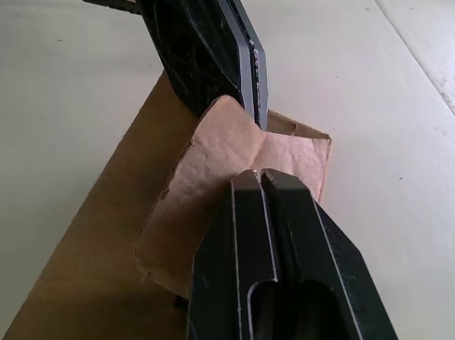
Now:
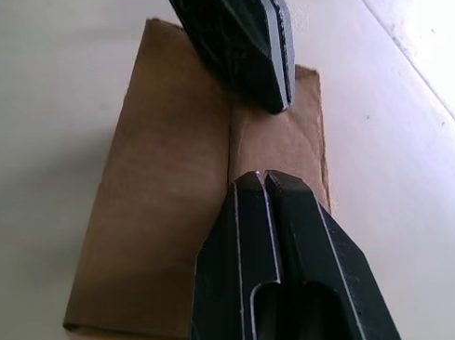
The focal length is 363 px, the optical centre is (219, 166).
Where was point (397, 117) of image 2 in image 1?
[436, 181]
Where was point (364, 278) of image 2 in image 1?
on the gripper
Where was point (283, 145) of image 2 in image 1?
hidden
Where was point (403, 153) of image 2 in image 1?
[437, 222]
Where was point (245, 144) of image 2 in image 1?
hidden
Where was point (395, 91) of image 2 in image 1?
[437, 152]
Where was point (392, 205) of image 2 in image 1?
[416, 279]
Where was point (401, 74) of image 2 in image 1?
[446, 134]
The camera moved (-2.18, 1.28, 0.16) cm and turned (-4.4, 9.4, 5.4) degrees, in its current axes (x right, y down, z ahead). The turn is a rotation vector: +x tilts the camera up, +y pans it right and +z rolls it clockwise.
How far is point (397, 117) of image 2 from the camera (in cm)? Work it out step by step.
Same point in image 1: (436, 181)
Lens distortion: small
Corrected for the turn = (436, 181) rotated by (4.4, -9.4, -5.4) degrees = (361, 137)
Parallax in x = 361 - 397 = -36 px
Pixels from centre = 361 - 219 = 142 px
Depth = (focal length · move right - pixels from centre · move ahead) / parallax = (363 · (-2.18) - 142 · 0.16) / (-36) = (-791.34 - 22.72) / (-36) = -814.06 / (-36) = 22.6 cm
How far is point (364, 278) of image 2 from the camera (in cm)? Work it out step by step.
Same point in image 1: it moves with the camera, so can't triangulate
Estimated depth ≈ 6.2 cm
